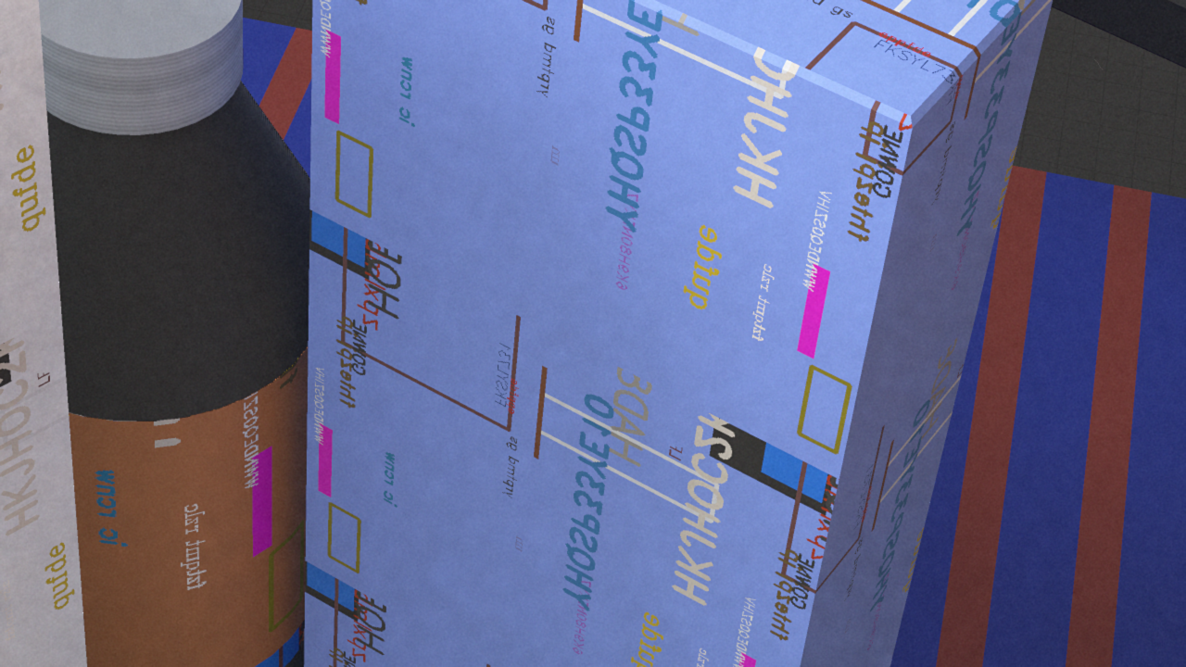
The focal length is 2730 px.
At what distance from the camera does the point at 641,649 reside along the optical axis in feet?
1.25

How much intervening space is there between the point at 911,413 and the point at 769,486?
0.90 inches

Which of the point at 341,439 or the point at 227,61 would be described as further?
the point at 341,439

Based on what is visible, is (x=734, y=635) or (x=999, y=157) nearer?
(x=999, y=157)

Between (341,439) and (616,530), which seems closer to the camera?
(616,530)

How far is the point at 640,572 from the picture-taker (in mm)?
371

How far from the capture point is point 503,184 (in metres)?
0.34

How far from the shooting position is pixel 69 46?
0.36m

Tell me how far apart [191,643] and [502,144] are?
0.12m

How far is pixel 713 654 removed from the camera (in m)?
0.37

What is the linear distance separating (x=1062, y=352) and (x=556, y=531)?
18.7cm

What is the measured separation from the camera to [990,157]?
0.33 meters

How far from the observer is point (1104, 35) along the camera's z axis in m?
1.80

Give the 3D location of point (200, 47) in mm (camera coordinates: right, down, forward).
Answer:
(-52, -38, 361)

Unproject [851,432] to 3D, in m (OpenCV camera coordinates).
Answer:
(0.032, 0.012, 0.334)

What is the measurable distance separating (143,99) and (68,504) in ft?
0.19

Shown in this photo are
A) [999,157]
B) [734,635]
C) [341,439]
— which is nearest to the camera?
[999,157]

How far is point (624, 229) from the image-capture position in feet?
1.10

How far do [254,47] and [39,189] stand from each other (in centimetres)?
28.7

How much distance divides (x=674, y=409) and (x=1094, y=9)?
142 mm

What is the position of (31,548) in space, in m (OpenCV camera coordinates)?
(-0.069, 0.026, 0.336)

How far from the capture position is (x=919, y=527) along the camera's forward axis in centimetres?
38.9

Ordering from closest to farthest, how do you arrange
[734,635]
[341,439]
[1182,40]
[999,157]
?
1. [999,157]
2. [734,635]
3. [341,439]
4. [1182,40]
